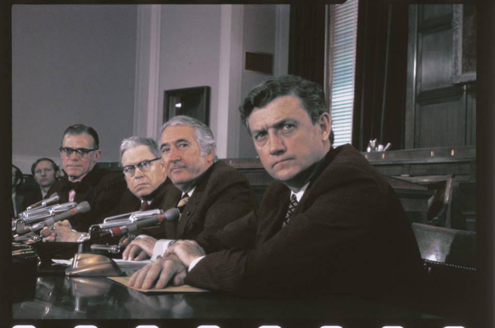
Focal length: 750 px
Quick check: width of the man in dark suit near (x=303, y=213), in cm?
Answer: 56.5 cm.
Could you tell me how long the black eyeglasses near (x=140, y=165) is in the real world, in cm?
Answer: 13.8 cm.
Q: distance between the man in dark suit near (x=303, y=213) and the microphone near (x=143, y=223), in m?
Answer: 0.453 m.
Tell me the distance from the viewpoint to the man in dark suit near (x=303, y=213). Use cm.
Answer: 188.3 cm.
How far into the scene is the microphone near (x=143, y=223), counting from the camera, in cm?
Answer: 203.7 cm.
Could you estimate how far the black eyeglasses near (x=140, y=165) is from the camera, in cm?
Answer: 270.2 cm.
